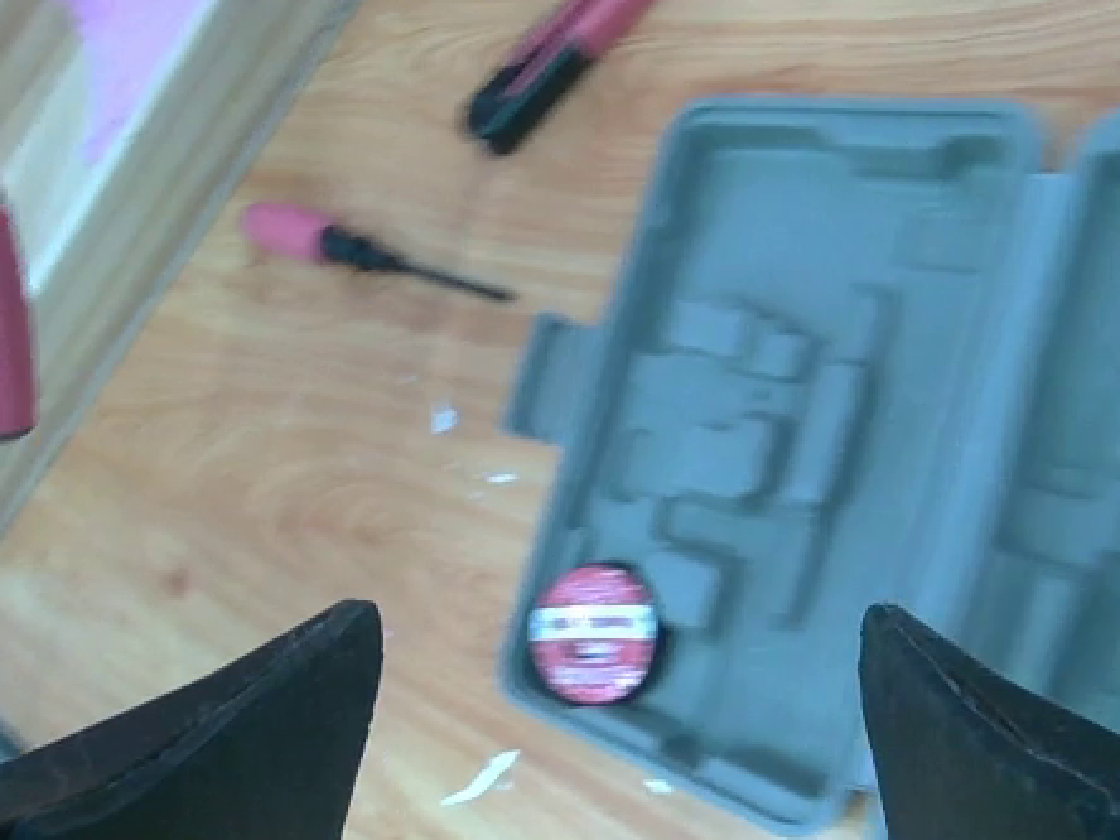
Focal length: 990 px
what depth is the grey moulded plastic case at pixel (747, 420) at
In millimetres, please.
The grey moulded plastic case at pixel (747, 420) sits about 288 mm away.
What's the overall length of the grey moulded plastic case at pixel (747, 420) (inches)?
About 7.9 in, I think.
